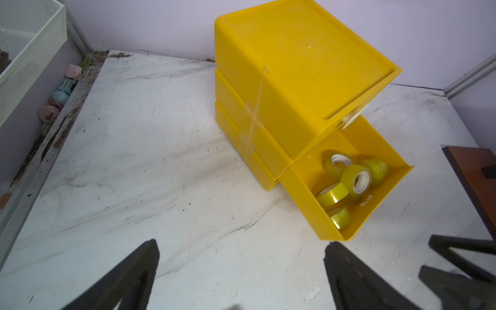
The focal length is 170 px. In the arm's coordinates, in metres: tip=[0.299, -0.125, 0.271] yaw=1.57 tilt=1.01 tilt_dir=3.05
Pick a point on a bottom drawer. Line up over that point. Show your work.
Bottom drawer: at (357, 141)
Spot straight below the gripper: (223, 259)
Error right in the image: about 0.249 m
Error up in the image: about 0.189 m
Image right, in the arm's axes = (cos(yaw), sin(yaw)) = (cos(1.57), sin(1.57)) = (0.001, 1.000)
Image up, in the arm's axes = (-sin(yaw), cos(yaw)) = (-1.000, 0.001)
Move = error right * image right + error up * image up = 0.249 * (0.001, 1.000) + 0.189 * (-1.000, 0.001) = (-0.189, 0.249) m
Goal = tip + move = (0.299, -0.125) + (-0.189, 0.249) = (0.110, 0.124) m
Length of the move = sqrt((-0.189)^2 + 0.249^2) = 0.313 m
Lined up to begin with (within 0.02 m)? 0.313 >= 0.02, so no
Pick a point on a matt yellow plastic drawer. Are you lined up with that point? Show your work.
Matt yellow plastic drawer: at (305, 73)
Spot straight below the gripper: (223, 259)
Error right in the image: about 0.081 m
Error up in the image: about 0.185 m
Image right, in the arm's axes = (cos(yaw), sin(yaw)) = (cos(1.57), sin(1.57)) = (0.001, 1.000)
Image up, in the arm's axes = (-sin(yaw), cos(yaw)) = (-1.000, 0.001)
Move = error right * image right + error up * image up = 0.081 * (0.001, 1.000) + 0.185 * (-1.000, 0.001) = (-0.185, 0.081) m
Goal = tip + move = (0.299, -0.125) + (-0.185, 0.081) = (0.114, -0.044) m
Length of the move = sqrt((-0.185)^2 + 0.081^2) = 0.202 m
Lined up (within 0.02 m)? 0.202 >= 0.02, so no
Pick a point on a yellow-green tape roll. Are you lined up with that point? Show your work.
Yellow-green tape roll: at (379, 168)
Spot straight below the gripper: (223, 259)
Error right in the image: about 0.254 m
Error up in the image: about 0.125 m
Image right, in the arm's axes = (cos(yaw), sin(yaw)) = (cos(1.57), sin(1.57)) = (0.001, 1.000)
Image up, in the arm's axes = (-sin(yaw), cos(yaw)) = (-1.000, 0.001)
Move = error right * image right + error up * image up = 0.254 * (0.001, 1.000) + 0.125 * (-1.000, 0.001) = (-0.125, 0.254) m
Goal = tip + move = (0.299, -0.125) + (-0.125, 0.254) = (0.174, 0.129) m
Length of the move = sqrt((-0.125)^2 + 0.254^2) = 0.283 m
Lined up (within 0.02 m)? 0.283 >= 0.02, so no
